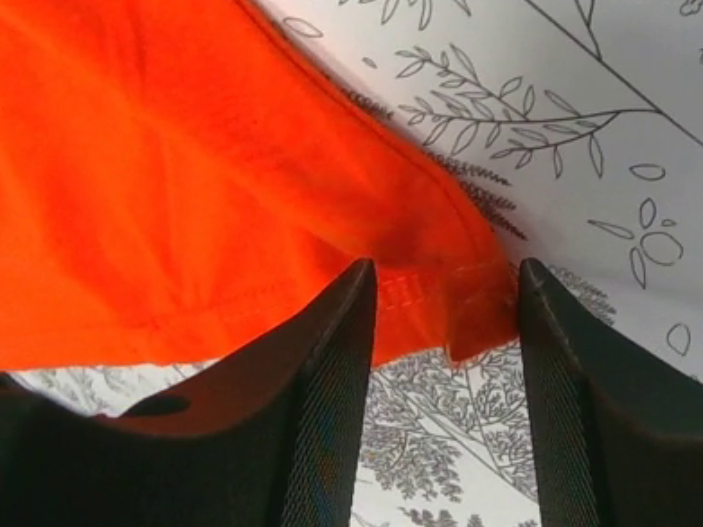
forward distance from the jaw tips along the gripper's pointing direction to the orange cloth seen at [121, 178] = 4.9 centimetres
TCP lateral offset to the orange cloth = 9.4 centimetres to the left
